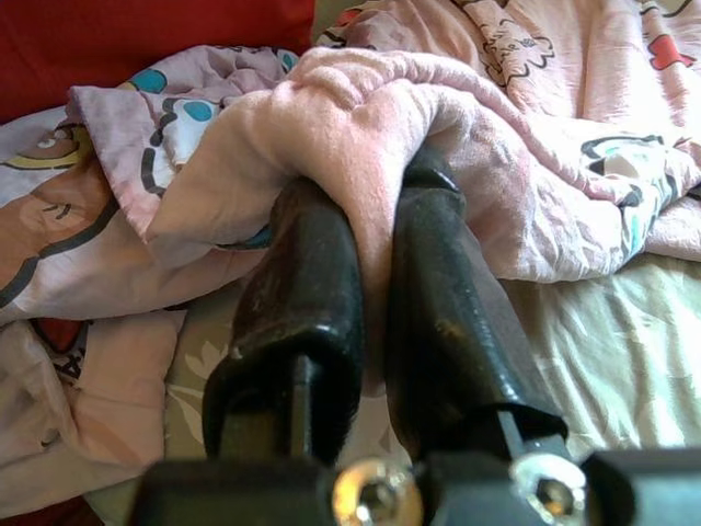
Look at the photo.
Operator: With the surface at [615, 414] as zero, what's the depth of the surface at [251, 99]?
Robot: about -241 mm
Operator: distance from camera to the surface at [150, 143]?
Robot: about 370 mm
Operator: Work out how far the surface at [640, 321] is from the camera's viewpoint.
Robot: about 372 mm
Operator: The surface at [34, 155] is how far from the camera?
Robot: about 358 mm
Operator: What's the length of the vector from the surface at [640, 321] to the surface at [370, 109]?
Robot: about 394 mm
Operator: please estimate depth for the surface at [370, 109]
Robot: about 77 mm
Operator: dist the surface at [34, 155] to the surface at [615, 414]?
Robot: about 507 mm
